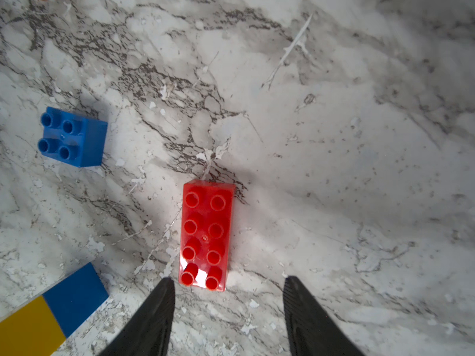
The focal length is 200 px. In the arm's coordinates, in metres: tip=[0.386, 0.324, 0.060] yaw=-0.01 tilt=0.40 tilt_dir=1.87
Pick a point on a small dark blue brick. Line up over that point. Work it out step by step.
Small dark blue brick: pixel (72, 137)
Spot straight below the gripper: (233, 246)
Gap right in the image: about -0.108 m
Gap up in the image: about 0.072 m
Image right, in the arm's axes = (cos(yaw), sin(yaw)) = (cos(-0.01), sin(-0.01)) = (1.000, -0.010)
Image up, in the arm's axes = (-sin(yaw), cos(yaw)) = (0.010, 1.000)
Move = gap right * image right + gap up * image up = -0.108 * (1.000, -0.010) + 0.072 * (0.010, 1.000) = (-0.107, 0.073) m
New position = tip + move = (0.386, 0.324) + (-0.107, 0.073) = (0.279, 0.397) m
Distance to move = sqrt((-0.107)^2 + 0.073^2) = 0.130 m
Lined up before the move (within 0.02 m)? 0.130 >= 0.02, so no
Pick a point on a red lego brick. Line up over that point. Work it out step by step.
Red lego brick: pixel (205, 233)
Spot straight below the gripper: (233, 246)
Gap right in the image: about -0.016 m
Gap up in the image: about 0.015 m
Image right, in the arm's axes = (cos(yaw), sin(yaw)) = (cos(-0.01), sin(-0.01)) = (1.000, -0.010)
Image up, in the arm's axes = (-sin(yaw), cos(yaw)) = (0.010, 1.000)
Move = gap right * image right + gap up * image up = -0.016 * (1.000, -0.010) + 0.015 * (0.010, 1.000) = (-0.016, 0.015) m
New position = tip + move = (0.386, 0.324) + (-0.016, 0.015) = (0.370, 0.339) m
Distance to move = sqrt((-0.016)^2 + 0.015^2) = 0.022 m
Lined up before the move (within 0.02 m)? 0.022 >= 0.02, so no
